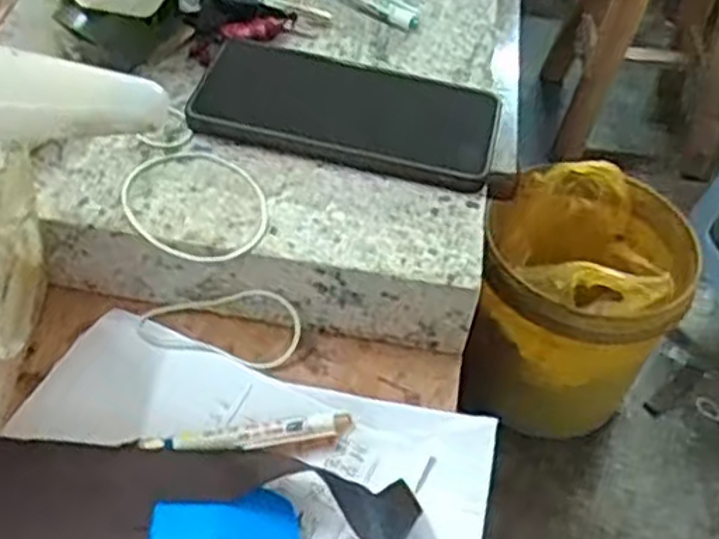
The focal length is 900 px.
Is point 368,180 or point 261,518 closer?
point 261,518

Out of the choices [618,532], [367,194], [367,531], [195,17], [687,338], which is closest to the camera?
[367,531]

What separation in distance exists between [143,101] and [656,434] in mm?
1124

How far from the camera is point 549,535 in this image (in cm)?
116.2

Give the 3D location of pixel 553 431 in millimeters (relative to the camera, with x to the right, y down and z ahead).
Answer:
(266, 222, 1249)

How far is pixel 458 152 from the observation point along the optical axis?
1.589 ft

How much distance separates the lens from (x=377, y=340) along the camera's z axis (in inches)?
18.03

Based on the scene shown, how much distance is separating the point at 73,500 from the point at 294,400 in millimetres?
111

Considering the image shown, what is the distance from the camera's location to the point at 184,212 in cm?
43.7

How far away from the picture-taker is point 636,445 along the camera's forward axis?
4.164 ft

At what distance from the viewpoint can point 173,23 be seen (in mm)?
528

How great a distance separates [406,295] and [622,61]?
4.647 ft

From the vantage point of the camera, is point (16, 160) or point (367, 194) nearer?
point (16, 160)

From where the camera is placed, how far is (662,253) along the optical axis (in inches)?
46.49

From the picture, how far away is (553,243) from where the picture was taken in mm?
1266

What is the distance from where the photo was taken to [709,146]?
1834 mm

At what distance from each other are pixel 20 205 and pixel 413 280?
0.180 m

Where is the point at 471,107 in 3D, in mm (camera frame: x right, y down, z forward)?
(61, -90, 494)

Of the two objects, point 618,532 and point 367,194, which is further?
point 618,532

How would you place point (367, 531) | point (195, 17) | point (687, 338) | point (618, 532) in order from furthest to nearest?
point (687, 338) > point (618, 532) > point (195, 17) > point (367, 531)

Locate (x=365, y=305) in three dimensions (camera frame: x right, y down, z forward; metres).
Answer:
(0.003, 0.017, 0.441)

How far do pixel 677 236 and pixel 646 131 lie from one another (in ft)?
2.290

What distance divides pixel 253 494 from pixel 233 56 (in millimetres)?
251
